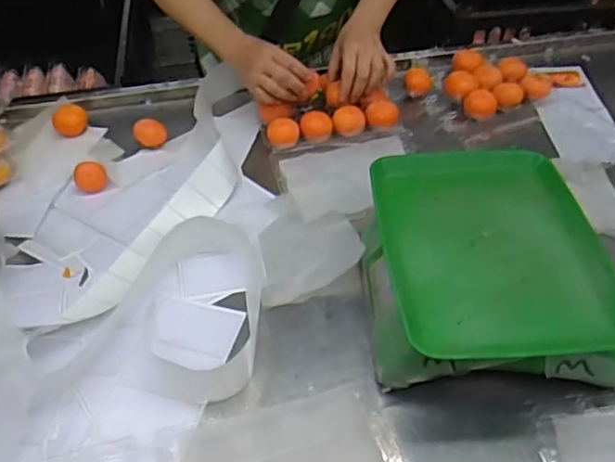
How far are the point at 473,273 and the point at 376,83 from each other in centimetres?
44.2

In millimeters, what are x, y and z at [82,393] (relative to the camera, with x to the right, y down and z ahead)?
(-249, 180, 648)

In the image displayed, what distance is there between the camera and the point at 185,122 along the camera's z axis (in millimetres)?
1023

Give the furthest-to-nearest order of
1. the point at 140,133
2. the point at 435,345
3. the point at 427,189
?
the point at 140,133 → the point at 427,189 → the point at 435,345

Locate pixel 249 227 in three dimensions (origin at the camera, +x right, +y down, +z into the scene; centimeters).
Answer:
(-8.1, -0.4, 83.5)

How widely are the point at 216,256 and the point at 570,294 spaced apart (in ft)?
1.370

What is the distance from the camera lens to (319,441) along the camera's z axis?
0.602 metres

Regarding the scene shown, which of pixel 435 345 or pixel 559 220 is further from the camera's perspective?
pixel 559 220

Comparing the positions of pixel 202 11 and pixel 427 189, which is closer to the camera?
pixel 427 189

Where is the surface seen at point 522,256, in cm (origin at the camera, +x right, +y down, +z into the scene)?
(22.9, 2.8, 64.4)

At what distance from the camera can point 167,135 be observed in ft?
3.218

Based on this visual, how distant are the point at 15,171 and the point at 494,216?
710 mm

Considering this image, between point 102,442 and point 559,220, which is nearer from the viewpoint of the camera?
point 102,442

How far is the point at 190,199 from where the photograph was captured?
858 mm

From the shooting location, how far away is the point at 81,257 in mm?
808

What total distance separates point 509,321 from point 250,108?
658mm

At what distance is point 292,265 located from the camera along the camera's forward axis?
2.556 ft

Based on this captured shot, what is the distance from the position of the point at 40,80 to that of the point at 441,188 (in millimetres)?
948

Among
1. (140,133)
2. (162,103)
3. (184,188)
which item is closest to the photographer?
(184,188)

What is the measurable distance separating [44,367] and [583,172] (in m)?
0.787

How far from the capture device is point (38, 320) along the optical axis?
703 mm

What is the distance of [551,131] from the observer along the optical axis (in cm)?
99.4

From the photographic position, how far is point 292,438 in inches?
23.79
